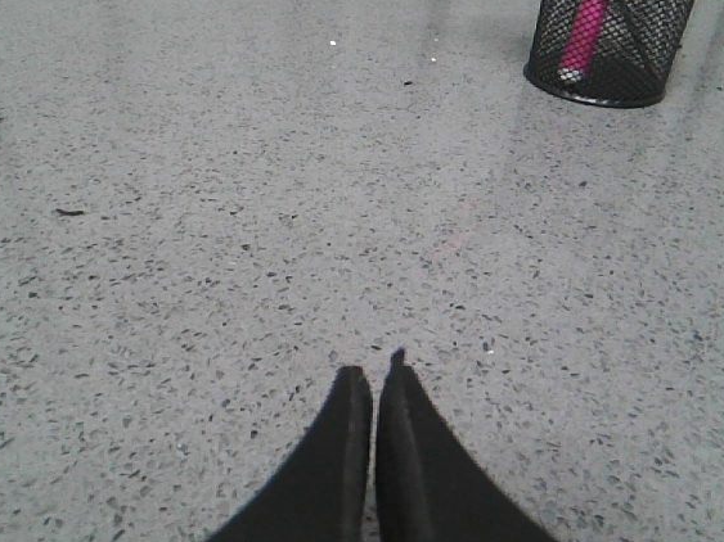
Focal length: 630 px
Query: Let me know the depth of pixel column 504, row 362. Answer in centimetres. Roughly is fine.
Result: Roughly 18 cm from the viewpoint.
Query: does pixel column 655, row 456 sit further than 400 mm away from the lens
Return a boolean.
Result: false
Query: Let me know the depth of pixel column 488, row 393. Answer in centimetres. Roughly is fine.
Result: 17 cm.
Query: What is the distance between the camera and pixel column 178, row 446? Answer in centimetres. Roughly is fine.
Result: I'd estimate 16 cm.
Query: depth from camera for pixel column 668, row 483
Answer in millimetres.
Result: Pixel column 668, row 483 sits about 156 mm away.
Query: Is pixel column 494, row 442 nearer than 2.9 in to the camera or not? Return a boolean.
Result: false
